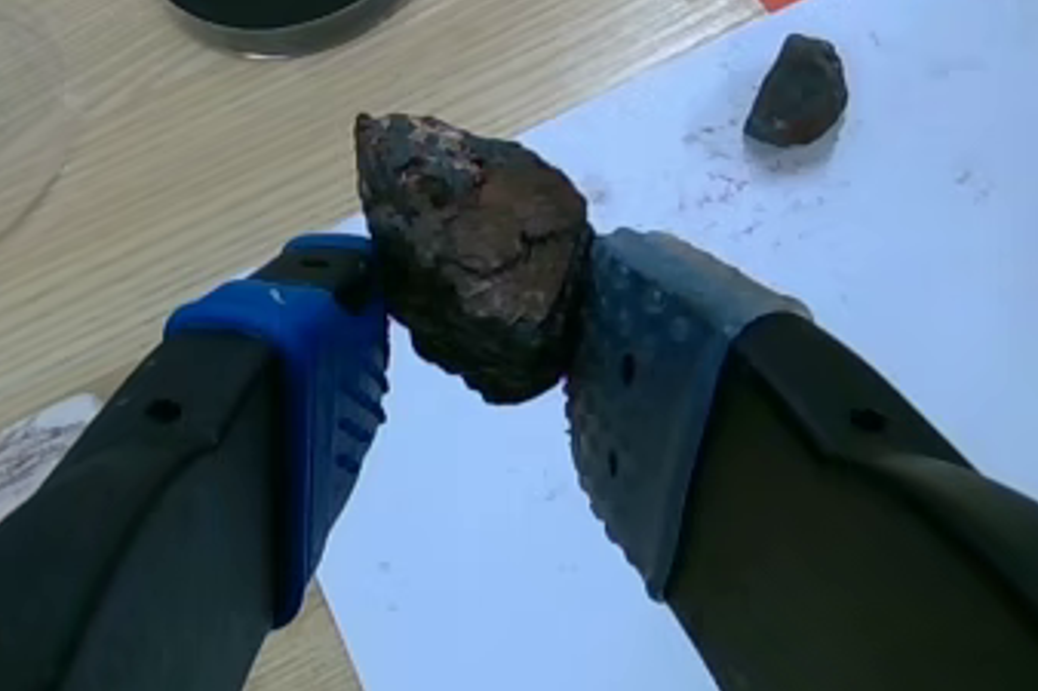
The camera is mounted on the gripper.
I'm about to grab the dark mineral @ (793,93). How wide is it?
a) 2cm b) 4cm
a
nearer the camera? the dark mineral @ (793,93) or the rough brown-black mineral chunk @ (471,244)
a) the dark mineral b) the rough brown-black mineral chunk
b
